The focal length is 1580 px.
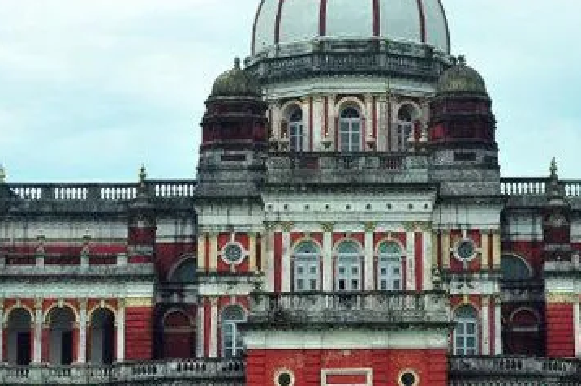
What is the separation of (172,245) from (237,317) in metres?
5.68

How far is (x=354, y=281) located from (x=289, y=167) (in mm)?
5691

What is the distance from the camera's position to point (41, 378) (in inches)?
2767

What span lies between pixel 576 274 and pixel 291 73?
58.1ft

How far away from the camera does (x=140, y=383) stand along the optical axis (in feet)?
219

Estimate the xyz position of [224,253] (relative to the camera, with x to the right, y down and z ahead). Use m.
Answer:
(-2.91, 2.70, 70.09)

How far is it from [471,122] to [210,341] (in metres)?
15.3

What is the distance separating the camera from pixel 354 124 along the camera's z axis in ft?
251

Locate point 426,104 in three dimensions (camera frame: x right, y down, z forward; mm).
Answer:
(6642, -4336, 77186)

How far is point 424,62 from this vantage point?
77947 millimetres

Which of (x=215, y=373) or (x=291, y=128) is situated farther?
(x=291, y=128)

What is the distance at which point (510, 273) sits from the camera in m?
72.2

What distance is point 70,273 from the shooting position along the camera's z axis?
71210 mm

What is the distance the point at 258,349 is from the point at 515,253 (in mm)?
15941

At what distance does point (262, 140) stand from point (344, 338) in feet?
47.9

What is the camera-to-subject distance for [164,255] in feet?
239

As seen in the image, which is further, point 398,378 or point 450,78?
point 450,78

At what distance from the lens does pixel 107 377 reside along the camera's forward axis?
69.6m

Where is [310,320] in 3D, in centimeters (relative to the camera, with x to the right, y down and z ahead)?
(79, 497, 6157)

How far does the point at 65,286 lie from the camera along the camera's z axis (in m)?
71.3
